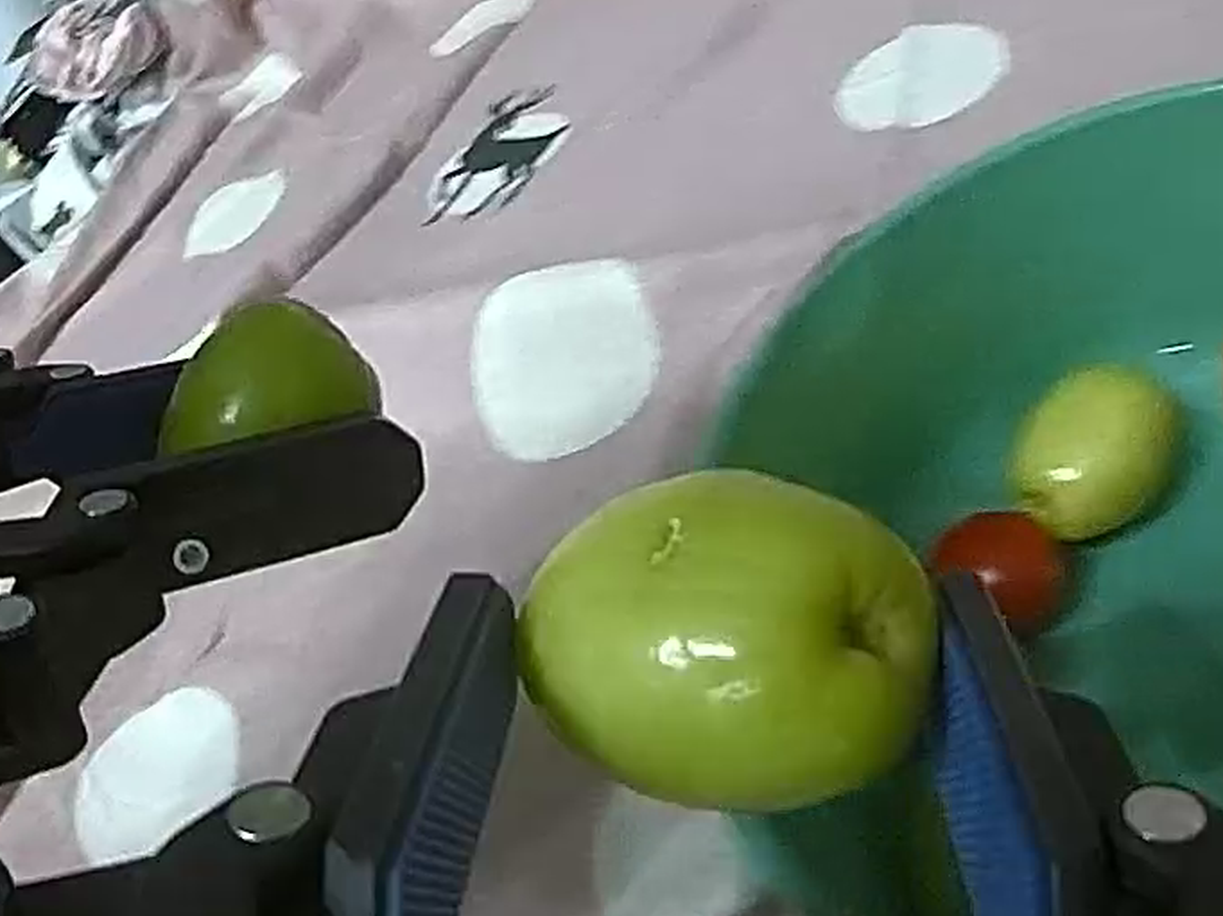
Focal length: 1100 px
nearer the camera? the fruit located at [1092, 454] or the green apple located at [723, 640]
Should be the green apple.
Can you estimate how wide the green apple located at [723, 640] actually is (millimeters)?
Around 42 millimeters across.
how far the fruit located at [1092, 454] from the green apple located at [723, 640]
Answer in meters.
Just about 0.154 meters.
